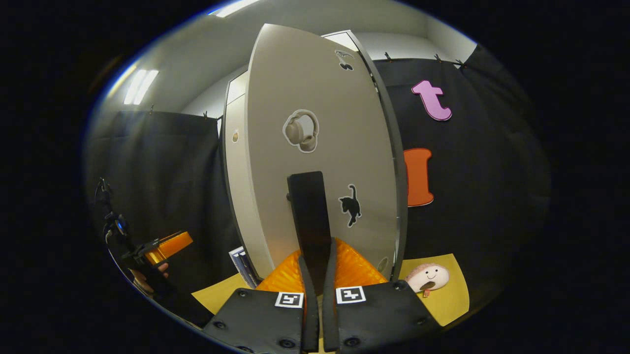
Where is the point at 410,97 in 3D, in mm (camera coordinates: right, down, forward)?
(453, -452, 556)

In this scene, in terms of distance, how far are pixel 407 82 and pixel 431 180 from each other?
561mm

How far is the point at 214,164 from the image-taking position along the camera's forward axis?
41.09 inches

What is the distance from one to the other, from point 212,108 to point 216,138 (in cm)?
63.6

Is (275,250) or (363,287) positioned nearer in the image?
(363,287)

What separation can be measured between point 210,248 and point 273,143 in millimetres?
1124

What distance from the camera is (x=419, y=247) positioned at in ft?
2.07

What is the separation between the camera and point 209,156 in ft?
3.33

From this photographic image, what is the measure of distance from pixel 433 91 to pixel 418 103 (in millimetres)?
136

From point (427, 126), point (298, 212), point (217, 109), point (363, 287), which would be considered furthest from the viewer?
point (217, 109)

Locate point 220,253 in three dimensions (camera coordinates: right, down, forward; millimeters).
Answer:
(-668, 578, 852)

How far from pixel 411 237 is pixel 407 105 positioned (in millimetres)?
733

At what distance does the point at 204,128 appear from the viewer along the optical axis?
39.88 inches

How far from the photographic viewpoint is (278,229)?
120mm

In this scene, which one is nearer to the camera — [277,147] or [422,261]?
[277,147]

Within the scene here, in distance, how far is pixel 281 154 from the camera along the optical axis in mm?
128

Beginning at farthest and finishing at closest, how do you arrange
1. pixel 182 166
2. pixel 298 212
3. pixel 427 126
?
pixel 182 166 > pixel 427 126 > pixel 298 212

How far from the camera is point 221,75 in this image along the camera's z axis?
1245mm

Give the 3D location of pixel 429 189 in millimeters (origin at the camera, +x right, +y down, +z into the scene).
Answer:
(517, 42, 587)

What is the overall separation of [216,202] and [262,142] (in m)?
1.09

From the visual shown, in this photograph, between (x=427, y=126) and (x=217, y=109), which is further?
(x=217, y=109)

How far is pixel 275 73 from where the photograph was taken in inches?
4.94

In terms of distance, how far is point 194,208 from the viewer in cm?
79.8
